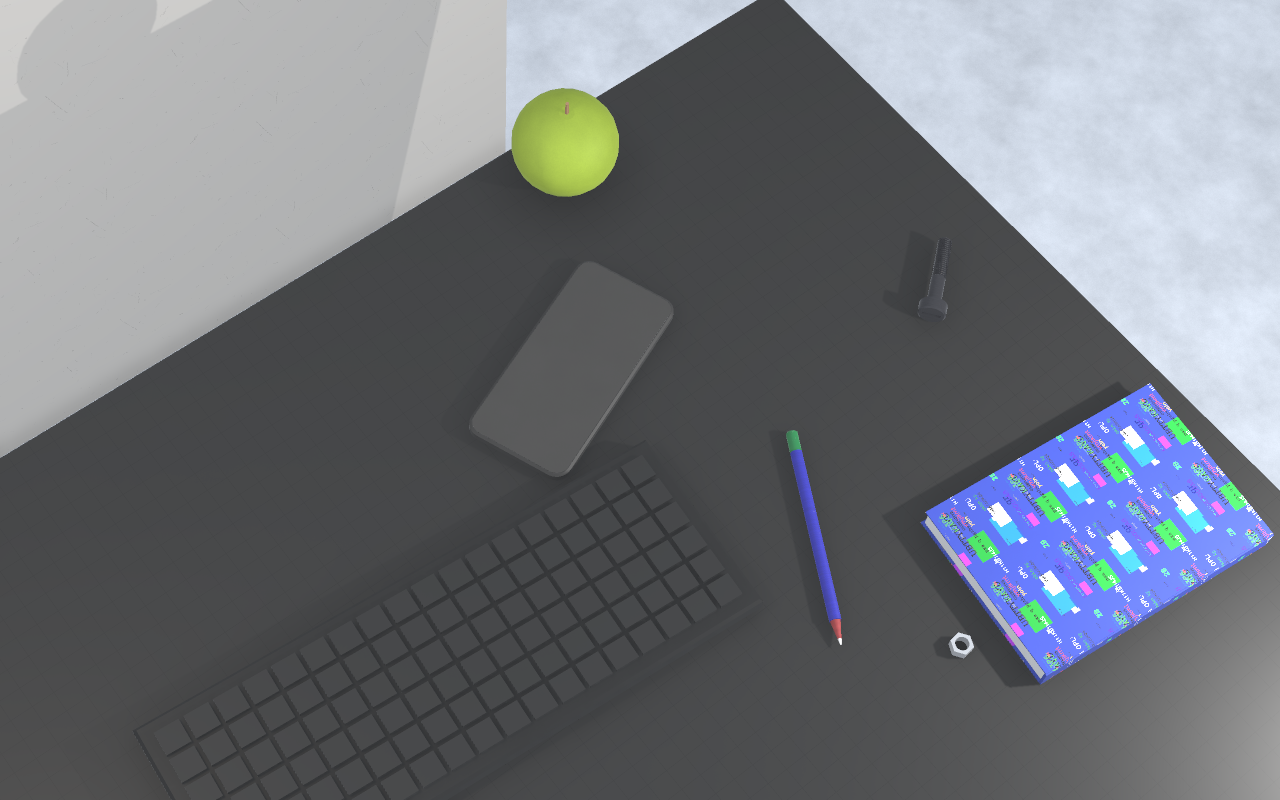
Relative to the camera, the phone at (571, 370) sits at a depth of 4.2 feet.
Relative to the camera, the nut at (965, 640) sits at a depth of 3.9 feet.
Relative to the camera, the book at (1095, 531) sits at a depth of 4.0 feet.
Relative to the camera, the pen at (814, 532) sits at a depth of 4.0 feet.
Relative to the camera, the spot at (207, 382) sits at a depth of 4.1 feet.
